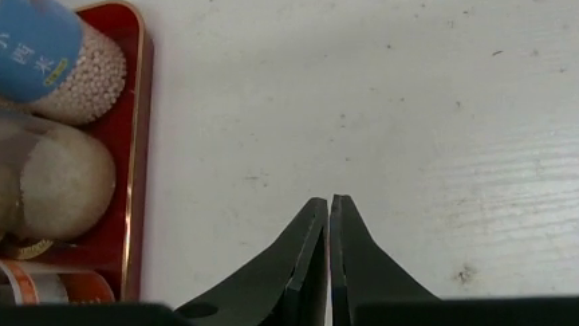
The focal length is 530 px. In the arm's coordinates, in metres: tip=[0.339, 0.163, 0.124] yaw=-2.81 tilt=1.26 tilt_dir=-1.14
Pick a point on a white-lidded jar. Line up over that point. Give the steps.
White-lidded jar: pixel (28, 176)
Spot straight below the gripper: (408, 260)
Gap right in the picture ≈ -0.168 m
Gap up in the picture ≈ 0.041 m
Picture right, in the arm's axes = (cos(yaw), sin(yaw)) = (cos(-2.81), sin(-2.81)) = (-0.946, -0.326)
Picture up, in the arm's axes = (-sin(yaw), cos(yaw)) = (0.326, -0.946)
Move = gap right × picture right + gap up × picture up = -0.168 × (-0.946, -0.326) + 0.041 × (0.326, -0.946) = (0.172, 0.016) m
Target = tip + move = (0.339, 0.163) + (0.172, 0.016) = (0.511, 0.179) m
Length of the move = √(0.172² + 0.016²) = 0.173 m
Lined up to begin with (within 0.02 m)? 0.173 ≥ 0.02, so no
